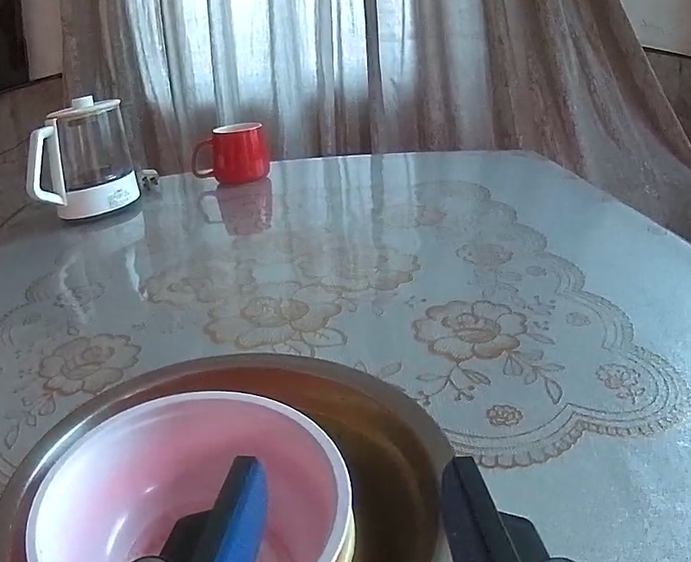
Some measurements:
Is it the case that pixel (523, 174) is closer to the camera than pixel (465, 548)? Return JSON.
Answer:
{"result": false}
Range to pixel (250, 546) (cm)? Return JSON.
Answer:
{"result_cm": 9.5}
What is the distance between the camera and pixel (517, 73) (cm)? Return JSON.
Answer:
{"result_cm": 170.0}
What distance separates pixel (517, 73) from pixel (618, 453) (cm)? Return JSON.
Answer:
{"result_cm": 171.7}
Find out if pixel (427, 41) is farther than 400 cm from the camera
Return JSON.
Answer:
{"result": false}
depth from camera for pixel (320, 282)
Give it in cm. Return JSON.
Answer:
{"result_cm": 48.4}
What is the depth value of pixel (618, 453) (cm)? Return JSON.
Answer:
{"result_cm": 26.3}
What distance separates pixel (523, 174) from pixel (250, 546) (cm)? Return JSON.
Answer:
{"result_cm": 80.3}
